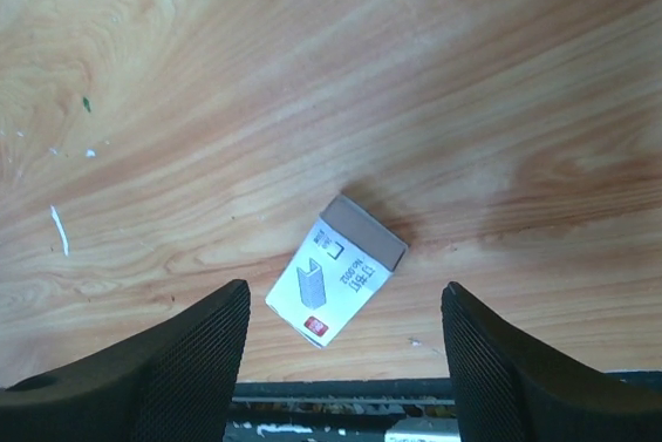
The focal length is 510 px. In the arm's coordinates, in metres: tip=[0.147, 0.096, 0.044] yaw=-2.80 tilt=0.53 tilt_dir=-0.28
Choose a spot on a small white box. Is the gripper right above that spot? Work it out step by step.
Small white box: at (342, 264)
Going straight down, the gripper lands at: (368, 256)
Error right in the image ≈ -0.008 m
Error up in the image ≈ -0.006 m
Image right, in the arm's axes = (cos(yaw), sin(yaw)) = (cos(-2.80), sin(-2.80)) = (-0.942, -0.335)
Image up, in the arm's axes = (-sin(yaw), cos(yaw)) = (0.335, -0.942)
Move = error right * image right + error up * image up = -0.008 * (-0.942, -0.335) + (-0.006) * (0.335, -0.942) = (0.006, 0.008) m
Goal = tip + move = (0.147, 0.096) + (0.006, 0.008) = (0.153, 0.104) m
Length of the move = sqrt(0.006^2 + 0.008^2) = 0.010 m
Lined up (within 0.02 m)? 0.010 < 0.02, so yes
